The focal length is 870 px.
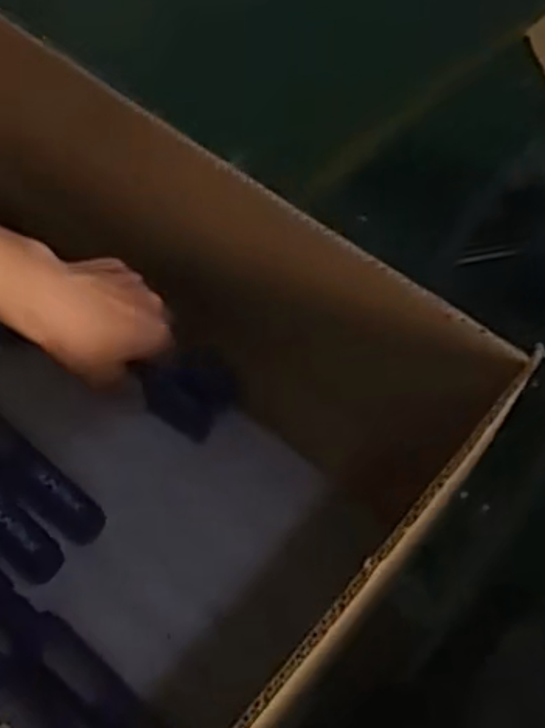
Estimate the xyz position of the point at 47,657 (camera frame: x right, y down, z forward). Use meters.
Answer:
(-0.148, 0.192, 0.558)

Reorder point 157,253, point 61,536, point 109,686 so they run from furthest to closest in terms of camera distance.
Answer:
point 157,253 → point 61,536 → point 109,686

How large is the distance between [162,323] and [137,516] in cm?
15.3

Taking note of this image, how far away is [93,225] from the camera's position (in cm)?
73.3

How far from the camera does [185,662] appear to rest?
60.2 centimetres

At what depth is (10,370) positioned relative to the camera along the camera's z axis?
68.7cm

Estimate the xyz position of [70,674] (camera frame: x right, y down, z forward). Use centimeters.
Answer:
(-13.2, 20.1, 55.4)

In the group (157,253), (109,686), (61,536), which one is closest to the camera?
(109,686)

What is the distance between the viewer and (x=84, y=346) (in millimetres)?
557

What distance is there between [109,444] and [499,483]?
434 mm

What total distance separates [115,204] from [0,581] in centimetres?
30.3

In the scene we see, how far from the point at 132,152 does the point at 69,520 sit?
269 millimetres

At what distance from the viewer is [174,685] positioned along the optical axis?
1.937ft

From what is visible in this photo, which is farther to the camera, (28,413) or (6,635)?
(28,413)

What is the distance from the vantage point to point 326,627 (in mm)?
385

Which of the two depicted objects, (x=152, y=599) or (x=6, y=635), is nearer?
(x=6, y=635)

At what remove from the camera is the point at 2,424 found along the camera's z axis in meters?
0.643

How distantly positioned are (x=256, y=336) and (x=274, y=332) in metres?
0.031

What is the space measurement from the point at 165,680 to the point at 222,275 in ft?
0.950

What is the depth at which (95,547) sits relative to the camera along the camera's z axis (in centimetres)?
62.1

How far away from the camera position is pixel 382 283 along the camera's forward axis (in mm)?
529

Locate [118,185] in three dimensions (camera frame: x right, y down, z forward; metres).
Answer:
(-0.121, -0.139, 0.663)
